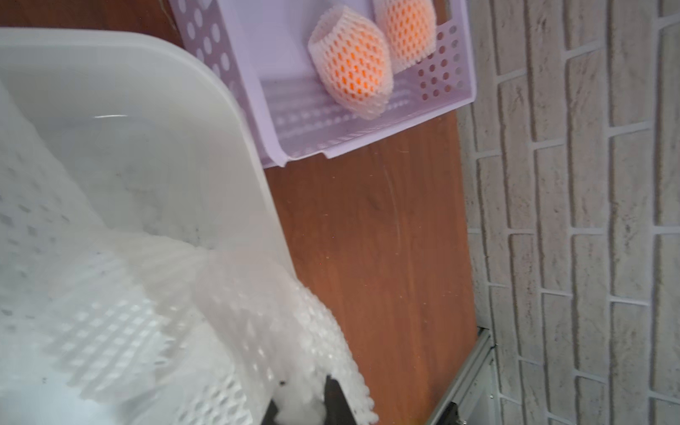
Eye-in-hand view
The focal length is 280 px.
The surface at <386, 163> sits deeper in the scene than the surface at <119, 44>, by 272 mm.
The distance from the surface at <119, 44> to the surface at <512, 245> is 654 mm.
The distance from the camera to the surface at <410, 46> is 349 mm.
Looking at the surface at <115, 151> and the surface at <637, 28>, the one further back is the surface at <637, 28>.
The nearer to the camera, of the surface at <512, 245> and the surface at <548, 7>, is the surface at <548, 7>.
